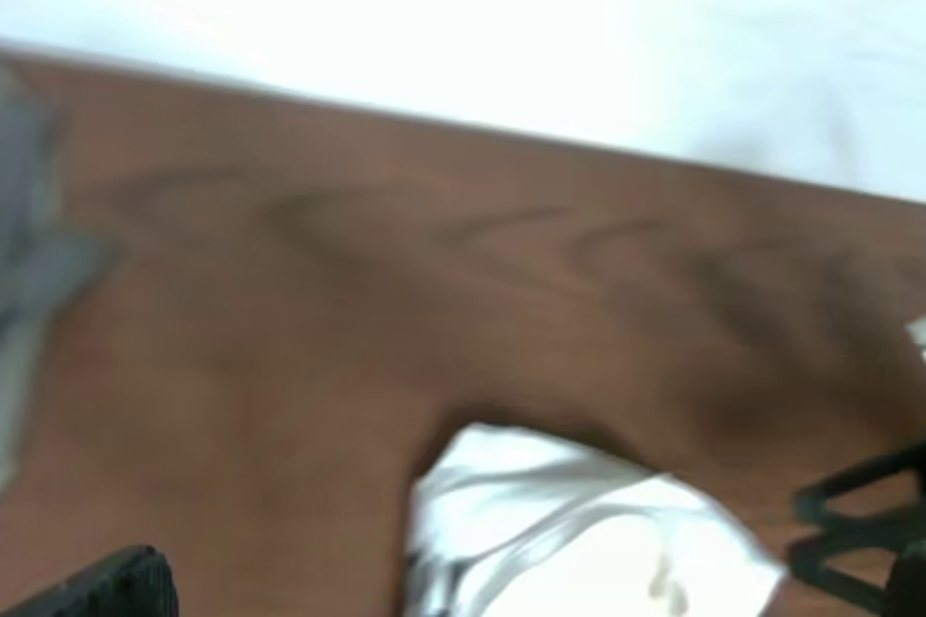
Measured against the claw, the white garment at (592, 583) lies right.
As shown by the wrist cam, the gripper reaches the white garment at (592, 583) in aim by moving down.
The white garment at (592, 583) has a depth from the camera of 14.7 inches.
